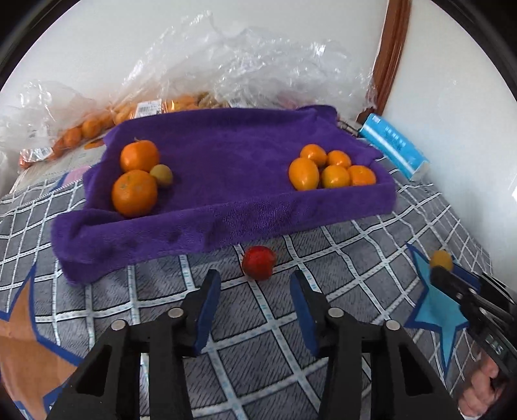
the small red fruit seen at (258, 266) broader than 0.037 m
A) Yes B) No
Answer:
B
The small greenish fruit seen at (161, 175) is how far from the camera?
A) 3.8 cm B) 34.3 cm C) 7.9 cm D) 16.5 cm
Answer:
D
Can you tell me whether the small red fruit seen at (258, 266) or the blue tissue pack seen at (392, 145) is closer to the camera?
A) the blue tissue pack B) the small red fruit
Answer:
B
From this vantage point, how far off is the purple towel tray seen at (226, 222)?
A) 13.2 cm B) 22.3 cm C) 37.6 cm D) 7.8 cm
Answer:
A
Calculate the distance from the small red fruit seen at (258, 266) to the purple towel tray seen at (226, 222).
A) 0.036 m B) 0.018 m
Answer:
A
